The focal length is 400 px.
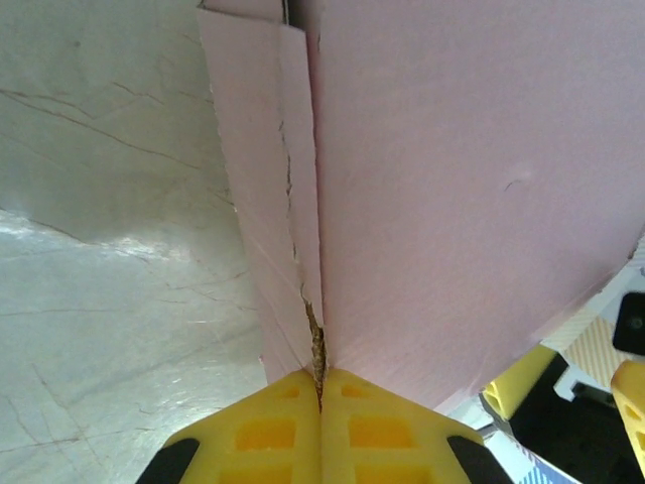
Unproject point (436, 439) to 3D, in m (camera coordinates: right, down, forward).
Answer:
(0.019, 0.031, 0.061)

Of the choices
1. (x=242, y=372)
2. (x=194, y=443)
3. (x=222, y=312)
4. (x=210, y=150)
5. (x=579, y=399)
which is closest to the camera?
(x=194, y=443)

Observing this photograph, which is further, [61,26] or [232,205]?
[232,205]

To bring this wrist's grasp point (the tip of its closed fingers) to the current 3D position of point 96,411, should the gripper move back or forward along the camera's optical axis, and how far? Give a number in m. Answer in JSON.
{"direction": "forward", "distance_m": 0.025}

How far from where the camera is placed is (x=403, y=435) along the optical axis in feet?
0.225

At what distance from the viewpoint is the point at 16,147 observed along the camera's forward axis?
6.9cm

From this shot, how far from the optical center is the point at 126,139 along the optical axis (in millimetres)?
79

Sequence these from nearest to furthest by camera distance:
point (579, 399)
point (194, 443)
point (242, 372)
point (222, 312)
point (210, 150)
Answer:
point (194, 443), point (210, 150), point (222, 312), point (242, 372), point (579, 399)

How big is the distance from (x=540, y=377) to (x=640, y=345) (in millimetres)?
63

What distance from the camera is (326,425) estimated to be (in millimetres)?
66

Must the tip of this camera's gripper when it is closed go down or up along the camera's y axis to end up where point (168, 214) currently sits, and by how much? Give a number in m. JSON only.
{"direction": "up", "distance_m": 0.042}

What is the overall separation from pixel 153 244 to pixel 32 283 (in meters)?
0.026

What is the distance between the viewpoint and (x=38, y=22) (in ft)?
0.201

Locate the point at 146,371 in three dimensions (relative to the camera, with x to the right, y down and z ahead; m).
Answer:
(-0.052, 0.039, 0.120)

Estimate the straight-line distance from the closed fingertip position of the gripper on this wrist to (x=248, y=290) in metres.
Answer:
0.044

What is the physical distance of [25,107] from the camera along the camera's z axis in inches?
2.62

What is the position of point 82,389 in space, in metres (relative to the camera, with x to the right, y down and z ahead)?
(-0.065, 0.041, 0.109)

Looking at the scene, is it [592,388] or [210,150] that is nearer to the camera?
[210,150]

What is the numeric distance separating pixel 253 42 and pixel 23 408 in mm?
107

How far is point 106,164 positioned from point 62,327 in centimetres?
4.4

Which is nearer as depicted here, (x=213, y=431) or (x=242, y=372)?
(x=213, y=431)

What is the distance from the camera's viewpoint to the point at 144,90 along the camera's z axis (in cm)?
7.5

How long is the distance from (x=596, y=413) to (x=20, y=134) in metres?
0.309

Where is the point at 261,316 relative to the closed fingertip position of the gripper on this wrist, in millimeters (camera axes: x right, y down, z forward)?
(-19, -11, 36)

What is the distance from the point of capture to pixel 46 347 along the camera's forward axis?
0.313ft

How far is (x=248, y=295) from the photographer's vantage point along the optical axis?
12.6 cm

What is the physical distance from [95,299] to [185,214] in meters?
0.030
